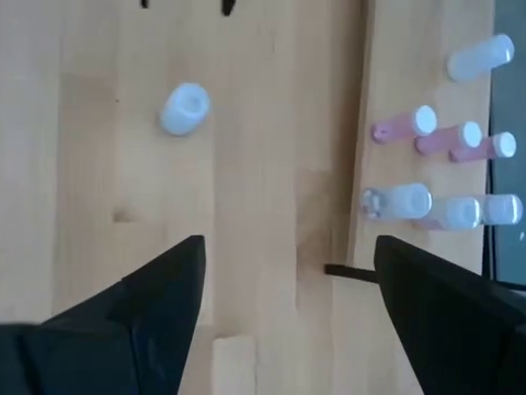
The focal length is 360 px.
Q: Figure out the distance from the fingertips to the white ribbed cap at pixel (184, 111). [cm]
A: 20.9 centimetres
